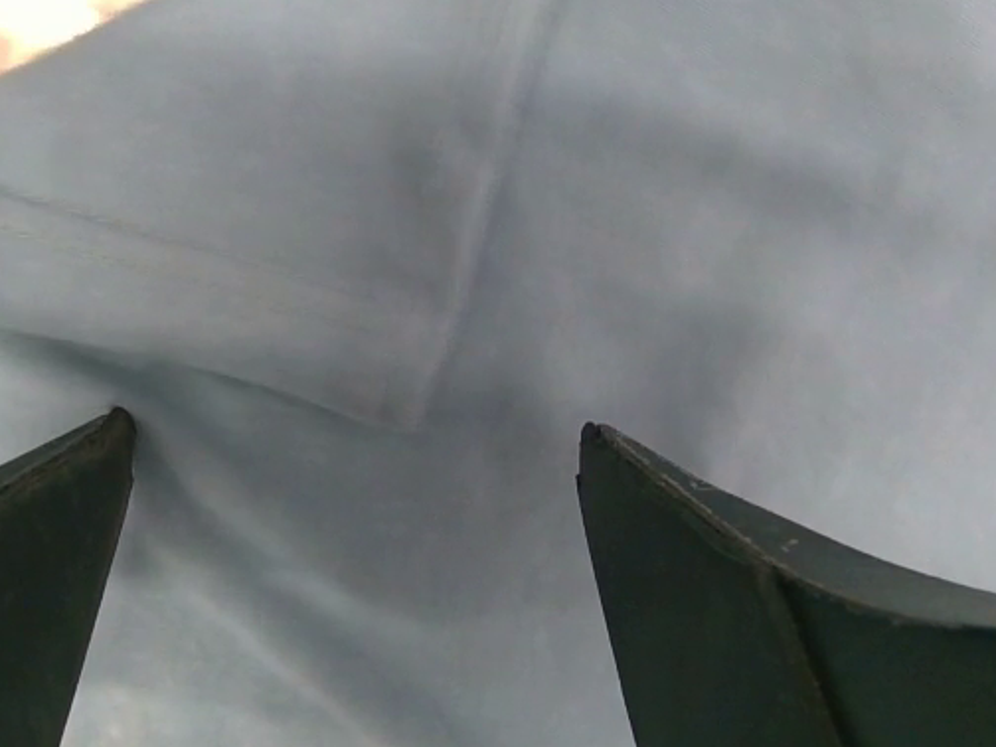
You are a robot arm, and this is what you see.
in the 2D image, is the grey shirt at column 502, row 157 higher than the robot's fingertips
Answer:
Yes.
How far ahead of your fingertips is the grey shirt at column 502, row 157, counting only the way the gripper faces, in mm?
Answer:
Roughly 40 millimeters ahead of the tips.
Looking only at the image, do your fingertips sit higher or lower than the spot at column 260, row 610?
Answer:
The fingertips are higher in the image.
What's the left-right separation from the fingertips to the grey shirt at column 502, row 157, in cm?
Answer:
About 2.8 centimeters right.
